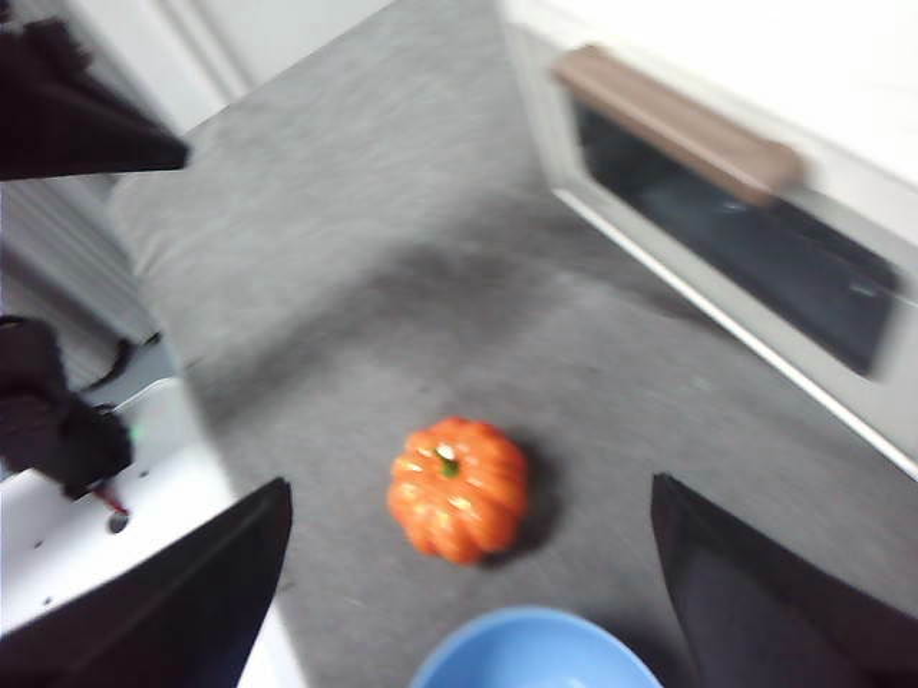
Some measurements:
Measured from the camera, the steamer is 25.6 cm away.
The real-world width of the pumpkin is close to 8.5 cm.
The pumpkin appears at a camera distance of 36.5 cm.
